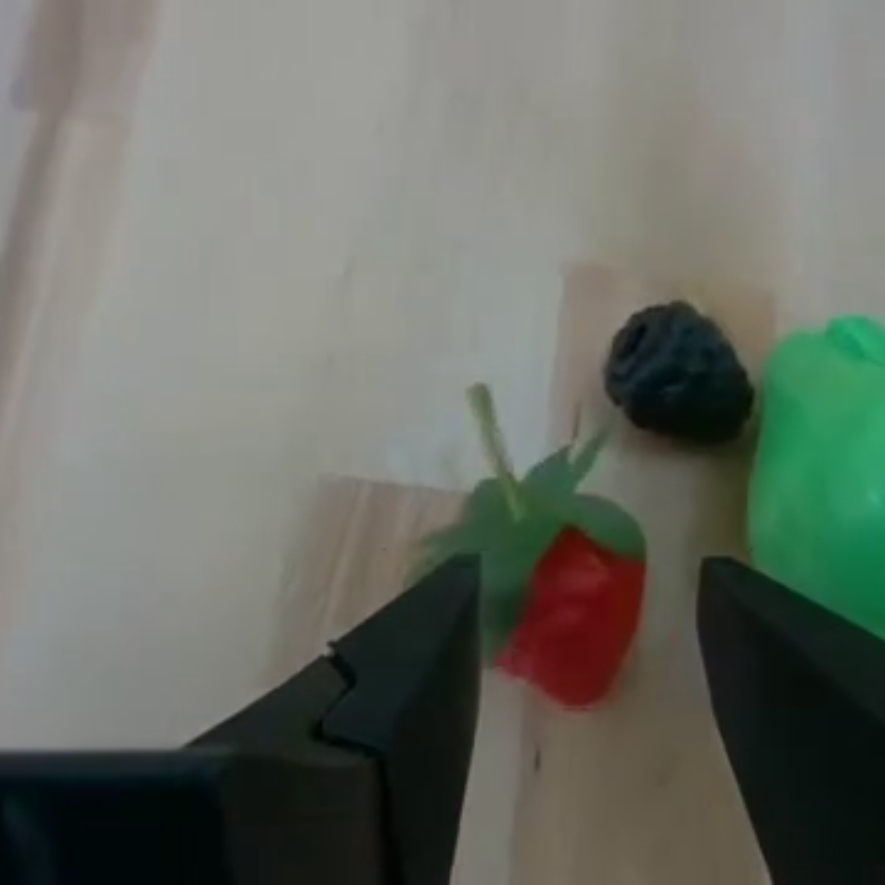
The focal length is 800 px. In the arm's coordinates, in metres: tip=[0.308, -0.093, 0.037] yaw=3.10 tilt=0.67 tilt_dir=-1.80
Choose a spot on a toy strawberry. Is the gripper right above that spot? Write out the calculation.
Toy strawberry: pixel (566, 598)
Spot straight below the gripper: (553, 614)
Offset right in the image ~ 0.003 m
Offset up in the image ~ 0.002 m
Image right, in the arm's axes = (cos(yaw), sin(yaw)) = (cos(3.10), sin(3.10)) = (-0.999, 0.042)
Image up, in the arm's axes = (-sin(yaw), cos(yaw)) = (-0.042, -0.999)
Move = offset right * image right + offset up * image up = 0.003 * (-0.999, 0.042) + 0.002 * (-0.042, -0.999) = (-0.003, -0.002) m
New position = tip + move = (0.308, -0.093) + (-0.003, -0.002) = (0.305, -0.095) m
Distance to move = sqrt((-0.003)**2 + (-0.002)**2) = 0.004 m
Lined up (within 0.02 m)? 0.004 < 0.02, so yes
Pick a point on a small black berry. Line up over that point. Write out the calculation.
Small black berry: pixel (679, 377)
Spot straight below the gripper: (553, 614)
Offset right in the image ~ 0.026 m
Offset up in the image ~ 0.045 m
Image right, in the arm's axes = (cos(yaw), sin(yaw)) = (cos(3.10), sin(3.10)) = (-0.999, 0.042)
Image up, in the arm's axes = (-sin(yaw), cos(yaw)) = (-0.042, -0.999)
Move = offset right * image right + offset up * image up = 0.026 * (-0.999, 0.042) + 0.045 * (-0.042, -0.999) = (-0.028, -0.044) m
New position = tip + move = (0.308, -0.093) + (-0.028, -0.044) = (0.280, -0.137) m
Distance to move = sqrt((-0.028)**2 + (-0.044)**2) = 0.052 m
Lined up to begin with (within 0.02 m)? 0.052 >= 0.02, so no
